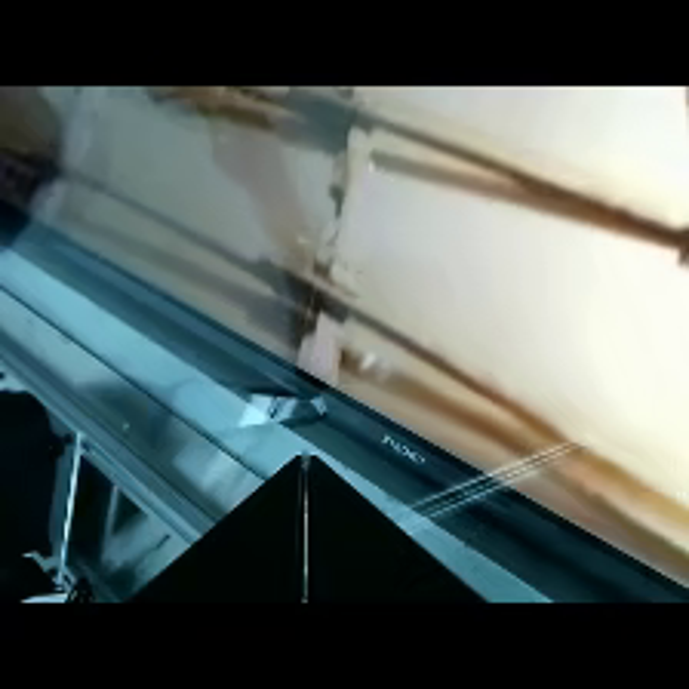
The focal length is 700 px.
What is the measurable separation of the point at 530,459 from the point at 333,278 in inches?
6.08

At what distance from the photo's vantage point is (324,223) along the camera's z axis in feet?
1.371

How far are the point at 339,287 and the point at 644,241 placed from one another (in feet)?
0.553

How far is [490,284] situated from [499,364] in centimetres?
4.0

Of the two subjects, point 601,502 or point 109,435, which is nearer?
point 601,502

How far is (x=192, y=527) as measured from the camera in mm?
497

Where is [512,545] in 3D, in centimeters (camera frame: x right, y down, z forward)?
(10.2, 7.9, 33.9)

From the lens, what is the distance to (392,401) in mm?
396

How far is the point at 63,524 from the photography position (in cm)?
62.5

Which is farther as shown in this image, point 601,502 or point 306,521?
point 601,502

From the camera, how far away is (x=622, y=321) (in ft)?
1.006

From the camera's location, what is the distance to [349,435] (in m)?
0.404

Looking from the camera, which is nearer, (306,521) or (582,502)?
(306,521)

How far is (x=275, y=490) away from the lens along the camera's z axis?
16.9 centimetres

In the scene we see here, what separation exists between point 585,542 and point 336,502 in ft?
0.680

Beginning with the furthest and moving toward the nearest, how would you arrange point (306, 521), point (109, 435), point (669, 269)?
1. point (109, 435)
2. point (669, 269)
3. point (306, 521)

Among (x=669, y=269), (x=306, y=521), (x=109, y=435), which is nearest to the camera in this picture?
(x=306, y=521)

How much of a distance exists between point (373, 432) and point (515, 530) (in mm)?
94

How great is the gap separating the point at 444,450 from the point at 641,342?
0.111 m

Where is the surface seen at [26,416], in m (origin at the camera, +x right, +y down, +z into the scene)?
(-0.240, 0.030, 0.621)

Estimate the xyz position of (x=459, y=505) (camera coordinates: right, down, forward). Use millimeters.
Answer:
(82, 63, 360)

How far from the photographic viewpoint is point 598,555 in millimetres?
318

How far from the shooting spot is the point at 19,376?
64.1 centimetres
